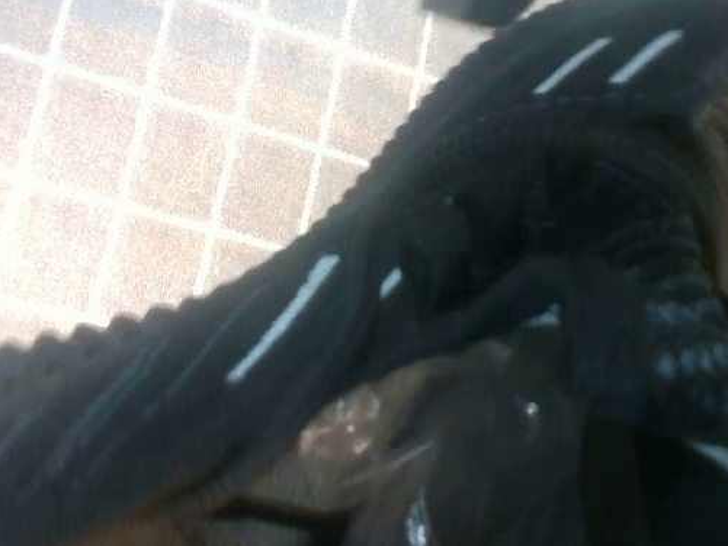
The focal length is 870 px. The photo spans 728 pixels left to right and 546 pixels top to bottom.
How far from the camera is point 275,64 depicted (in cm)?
38.6

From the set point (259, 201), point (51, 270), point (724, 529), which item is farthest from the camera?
point (259, 201)

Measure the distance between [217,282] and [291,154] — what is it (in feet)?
0.218

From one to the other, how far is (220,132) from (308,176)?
0.044 meters

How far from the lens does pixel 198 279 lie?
1.198 ft

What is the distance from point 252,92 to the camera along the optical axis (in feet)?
1.250

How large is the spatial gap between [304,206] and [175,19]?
3.82 inches

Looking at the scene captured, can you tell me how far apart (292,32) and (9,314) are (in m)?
0.172

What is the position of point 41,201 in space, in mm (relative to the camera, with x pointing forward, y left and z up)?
(343, 128, 29)

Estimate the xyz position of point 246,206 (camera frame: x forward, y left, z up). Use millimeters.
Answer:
(376, 51, 29)

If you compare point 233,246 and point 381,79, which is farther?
point 381,79

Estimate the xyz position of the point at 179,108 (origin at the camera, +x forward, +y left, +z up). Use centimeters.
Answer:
(36.8, 7.8, 7.0)

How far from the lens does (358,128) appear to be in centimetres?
39.9

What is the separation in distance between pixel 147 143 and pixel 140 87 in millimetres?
23

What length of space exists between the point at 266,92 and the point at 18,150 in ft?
0.352

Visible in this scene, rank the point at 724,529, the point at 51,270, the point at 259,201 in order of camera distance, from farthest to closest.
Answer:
the point at 259,201
the point at 51,270
the point at 724,529

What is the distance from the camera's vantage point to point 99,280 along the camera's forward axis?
0.350 meters

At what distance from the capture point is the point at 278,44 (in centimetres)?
38.7

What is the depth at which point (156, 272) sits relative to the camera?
0.358 m

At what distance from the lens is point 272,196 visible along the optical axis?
1.249ft

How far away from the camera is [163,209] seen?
1.186ft

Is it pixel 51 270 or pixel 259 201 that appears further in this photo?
pixel 259 201
